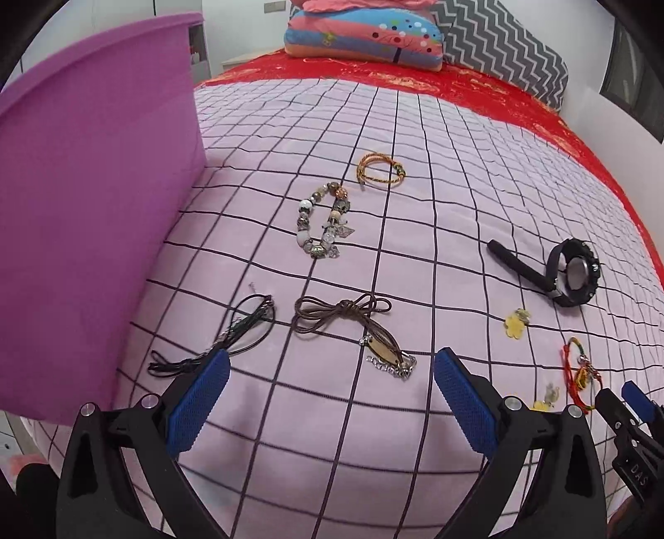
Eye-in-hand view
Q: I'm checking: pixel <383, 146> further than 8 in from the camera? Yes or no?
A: Yes
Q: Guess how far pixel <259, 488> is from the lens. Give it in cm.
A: 10.5 cm
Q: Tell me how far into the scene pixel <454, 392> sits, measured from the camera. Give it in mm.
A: 87 mm
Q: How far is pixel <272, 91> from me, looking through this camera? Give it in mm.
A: 430 mm
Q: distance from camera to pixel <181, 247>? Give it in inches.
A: 7.4 in
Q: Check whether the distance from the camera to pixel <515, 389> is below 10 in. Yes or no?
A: Yes
